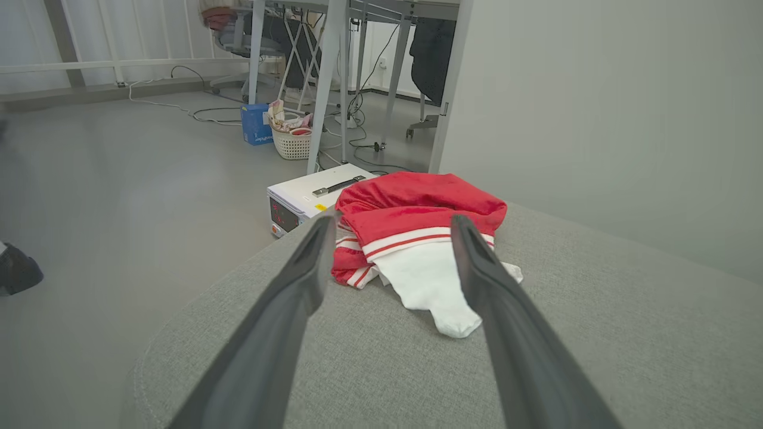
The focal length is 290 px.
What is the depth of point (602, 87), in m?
0.547
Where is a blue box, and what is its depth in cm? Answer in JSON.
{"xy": [258, 133], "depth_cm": 156.7}
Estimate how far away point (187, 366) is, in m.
0.228
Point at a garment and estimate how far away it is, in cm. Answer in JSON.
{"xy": [412, 257], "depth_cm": 29.9}
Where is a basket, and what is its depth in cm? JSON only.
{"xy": [292, 145], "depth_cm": 143.2}
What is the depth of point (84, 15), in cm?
183.4
